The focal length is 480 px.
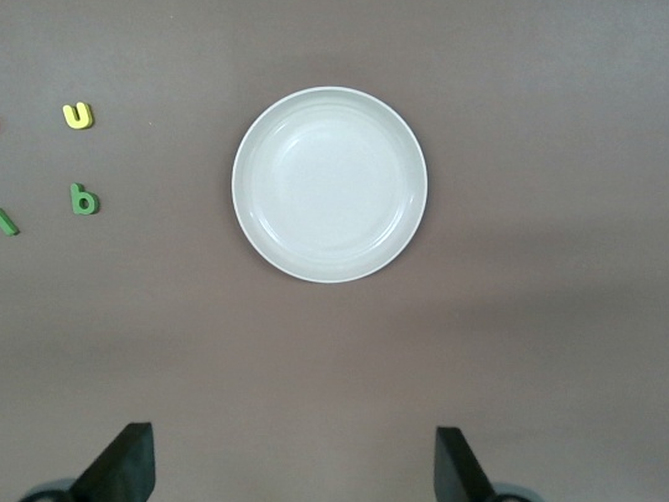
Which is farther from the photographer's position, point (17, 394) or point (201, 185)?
point (17, 394)

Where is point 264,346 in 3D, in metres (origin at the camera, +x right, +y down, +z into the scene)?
(-0.082, 0.111, 0.555)

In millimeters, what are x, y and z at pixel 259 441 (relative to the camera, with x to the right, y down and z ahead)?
(-93, 235, 583)

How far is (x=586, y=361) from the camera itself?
562mm

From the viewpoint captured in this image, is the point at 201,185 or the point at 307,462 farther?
the point at 307,462

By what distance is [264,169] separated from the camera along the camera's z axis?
50.0cm

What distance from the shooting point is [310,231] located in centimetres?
52.0

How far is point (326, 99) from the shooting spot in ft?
1.575

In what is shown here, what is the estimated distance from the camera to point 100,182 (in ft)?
1.674

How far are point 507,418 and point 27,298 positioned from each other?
1.908ft

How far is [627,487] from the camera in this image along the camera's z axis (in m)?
0.601

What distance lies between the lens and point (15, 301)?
1.771 feet

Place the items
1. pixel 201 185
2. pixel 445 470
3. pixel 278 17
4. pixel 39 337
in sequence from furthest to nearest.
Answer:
pixel 39 337 → pixel 201 185 → pixel 278 17 → pixel 445 470

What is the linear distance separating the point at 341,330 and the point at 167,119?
29.5 centimetres

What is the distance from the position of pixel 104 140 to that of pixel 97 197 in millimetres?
62

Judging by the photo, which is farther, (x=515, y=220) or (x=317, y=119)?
(x=515, y=220)

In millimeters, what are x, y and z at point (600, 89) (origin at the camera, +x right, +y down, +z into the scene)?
(272, -165, 493)

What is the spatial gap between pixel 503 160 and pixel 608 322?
0.230m

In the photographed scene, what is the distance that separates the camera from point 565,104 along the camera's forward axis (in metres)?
0.496

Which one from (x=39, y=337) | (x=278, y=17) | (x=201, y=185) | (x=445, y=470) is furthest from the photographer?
(x=39, y=337)

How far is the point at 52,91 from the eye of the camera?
0.488 meters

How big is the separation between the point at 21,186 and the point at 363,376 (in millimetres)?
433

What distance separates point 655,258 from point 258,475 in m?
0.535
